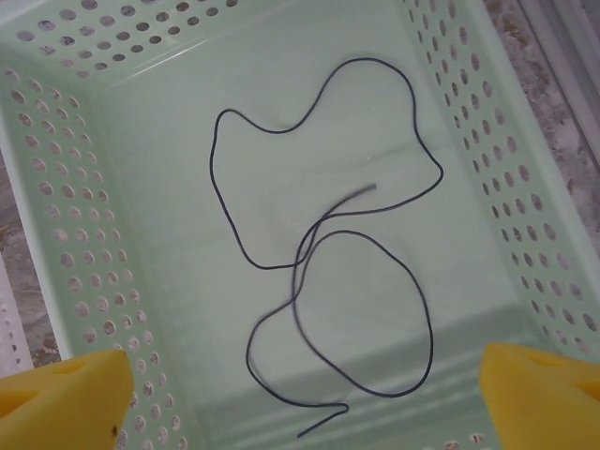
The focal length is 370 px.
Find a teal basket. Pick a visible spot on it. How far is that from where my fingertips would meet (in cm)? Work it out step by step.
Where the fingertips would meet: at (305, 364), depth ≈ 9.3 cm
Teal basket: at (115, 88), depth ≈ 27.3 cm
Ahead = object depth − fingertip depth = 27.3 − 9.3 = 18.0 cm
Right of the fingertips ≈ -14.0 cm
Down from the fingertips ≈ -13.8 cm
Total distance = √(ahead² + right² + down²) = √(18.0² + (-14.0)² + (-13.8)²) = 26.7 cm
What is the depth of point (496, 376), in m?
0.087
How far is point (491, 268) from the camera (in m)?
0.230
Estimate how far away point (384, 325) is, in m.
0.240
